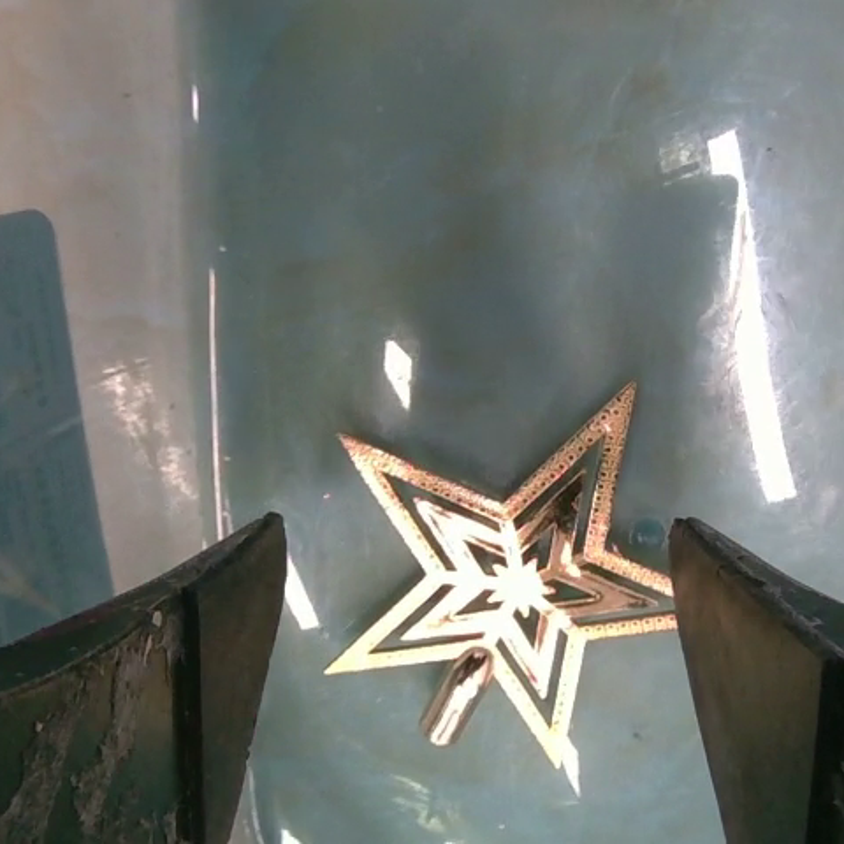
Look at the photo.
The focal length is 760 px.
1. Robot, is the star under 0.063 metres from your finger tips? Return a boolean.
true
